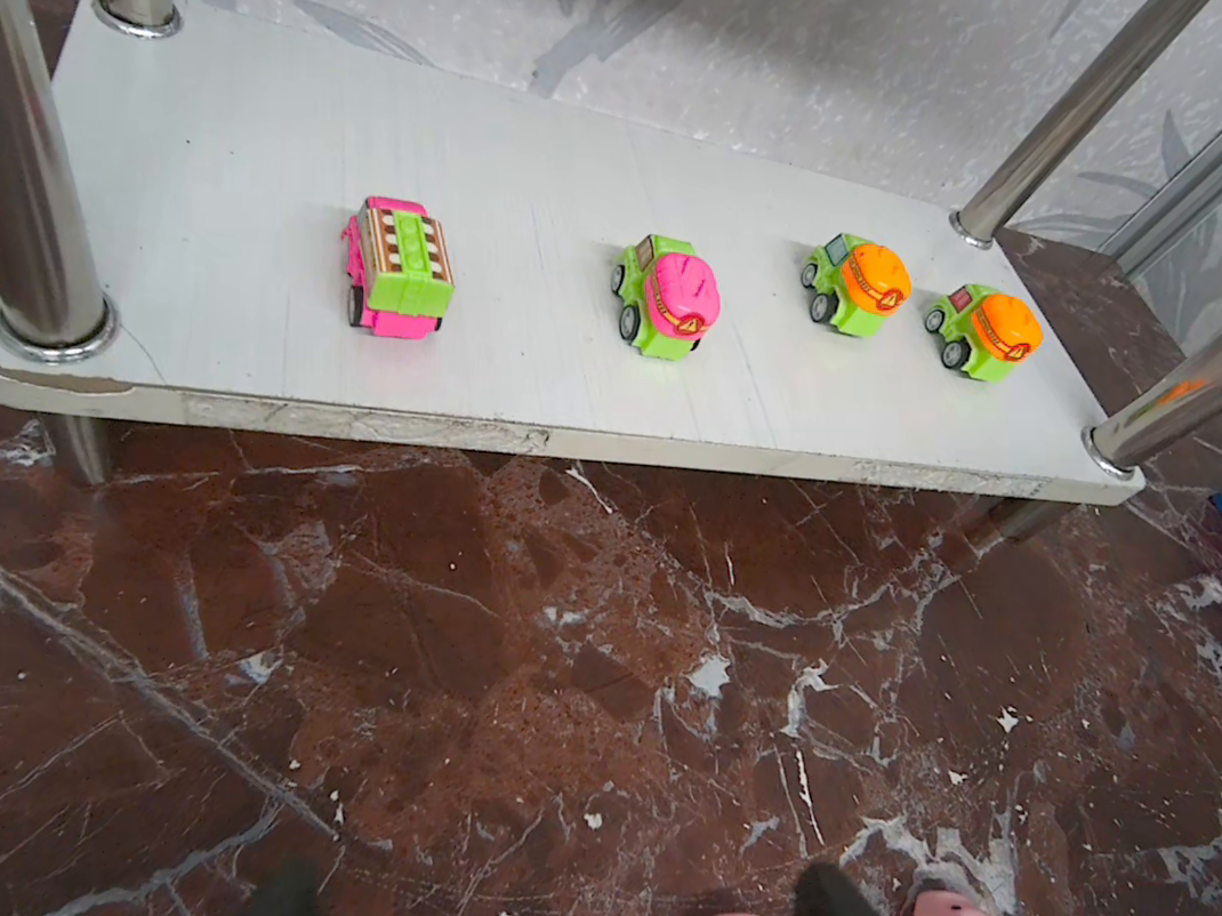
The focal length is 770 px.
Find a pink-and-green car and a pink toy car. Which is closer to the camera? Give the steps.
Pink-and-green car: at (666, 282), depth ≈ 28.6 cm
Pink toy car: at (400, 272), depth ≈ 23.6 cm
Compare the depths: 23.6 < 28.6
Closer to the camera: pink toy car
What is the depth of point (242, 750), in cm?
24.1
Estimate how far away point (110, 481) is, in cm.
27.2
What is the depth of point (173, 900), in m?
0.21
